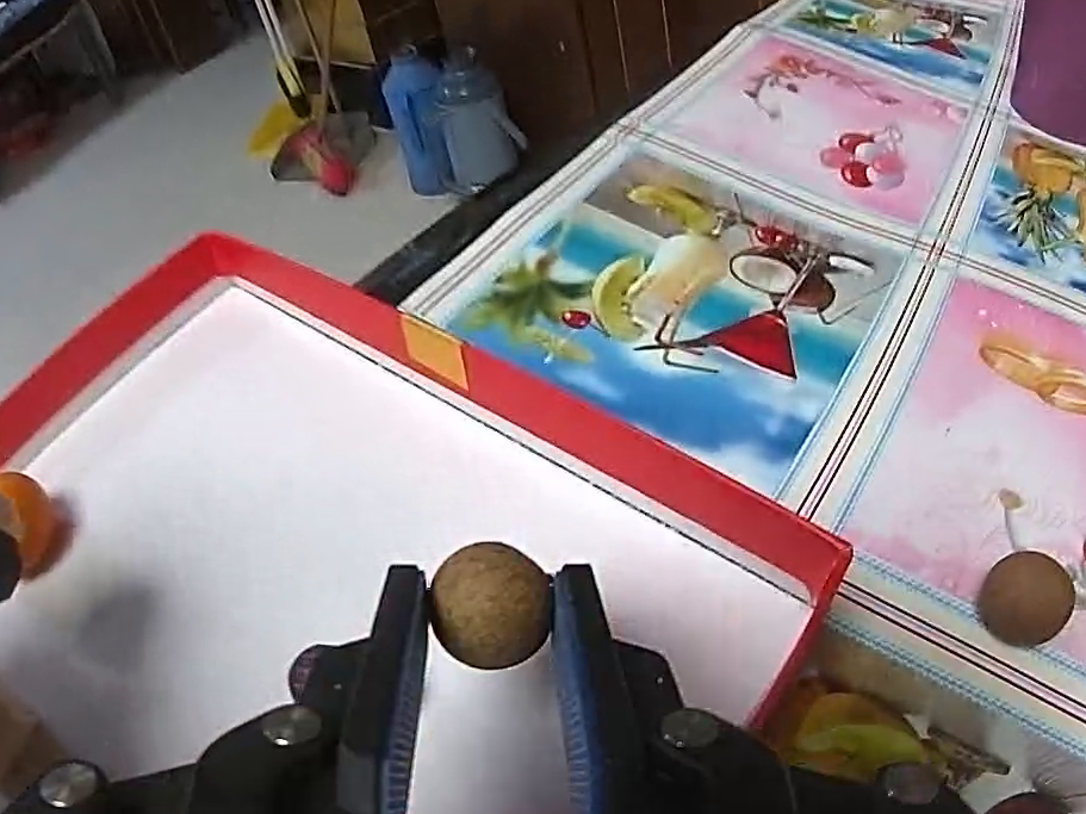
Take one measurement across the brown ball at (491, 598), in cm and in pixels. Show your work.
Real size ≈ 2.1 cm
Endpoints: (491, 542), (491, 669)
Size in pixels = 669 − 542 = 127 px
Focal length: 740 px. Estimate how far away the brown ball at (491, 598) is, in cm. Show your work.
Distance from the camera = focal length × real size ÷ size in pixels = 740 × 2.1 ÷ 127 = 12.2 cm
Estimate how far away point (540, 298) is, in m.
0.253
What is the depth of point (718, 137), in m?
0.299
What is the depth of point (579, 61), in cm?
136.8
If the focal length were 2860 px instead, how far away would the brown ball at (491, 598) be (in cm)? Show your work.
Distance from the camera = focal length × real size ÷ size in pixels = 2860 × 2.1 ÷ 127 = 47.3 cm
